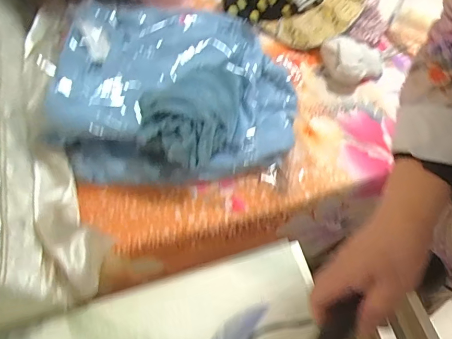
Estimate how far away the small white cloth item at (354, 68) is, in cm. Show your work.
Endpoints: (322, 63), (383, 63)
Physical size ~ 10.4 cm
Size in pixels = 383 - 322 = 61 px
Focal length ~ 410 px
Distance = focal length * physical size / size in pixels = 410 * 10.4 / 61 = 69.9 cm
